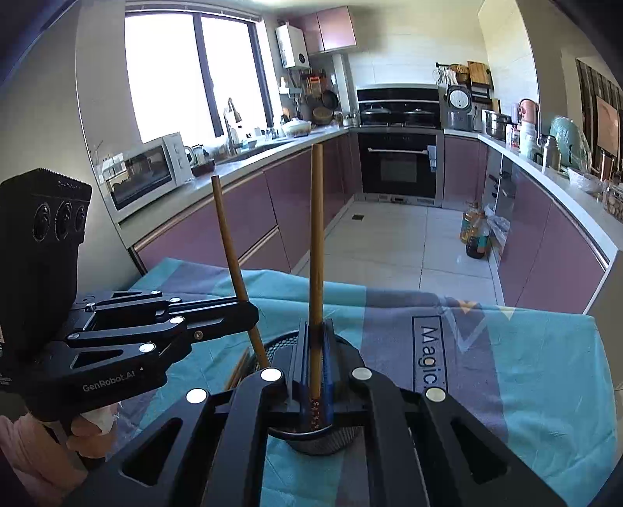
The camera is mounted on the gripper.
farther from camera: pixel (312, 73) or pixel (438, 254)? Tell me briefly.

Pixel (312, 73).

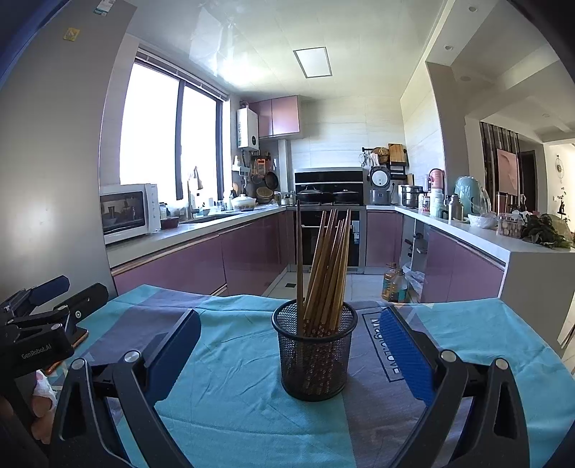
farther from camera: pixel (187, 384) or pixel (435, 387)? Tell me briefly.

Pixel (187, 384).

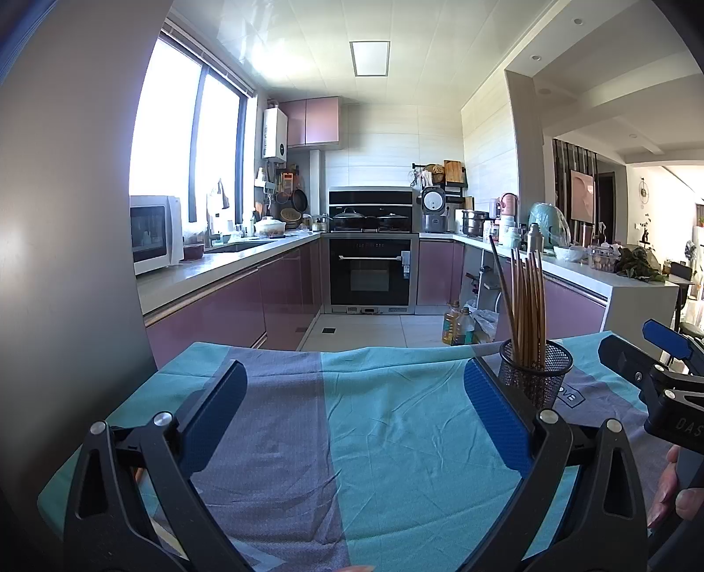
farther from camera: pixel (420, 268) or pixel (385, 345)? Tell me briefly.

Pixel (420, 268).

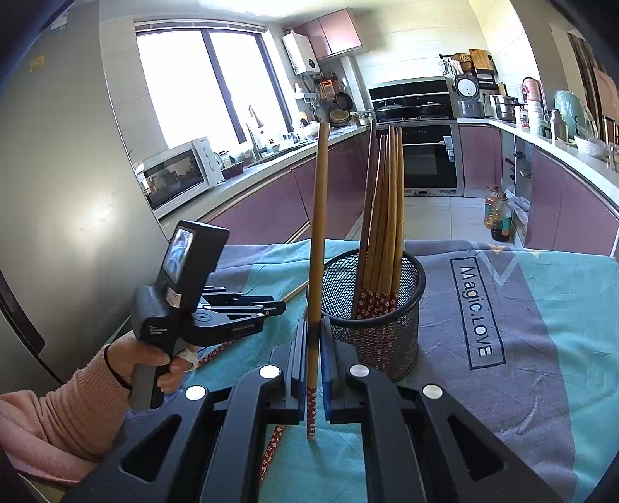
farther from camera: pixel (251, 349) or pixel (327, 81)? Tell me briefly.

Pixel (327, 81).

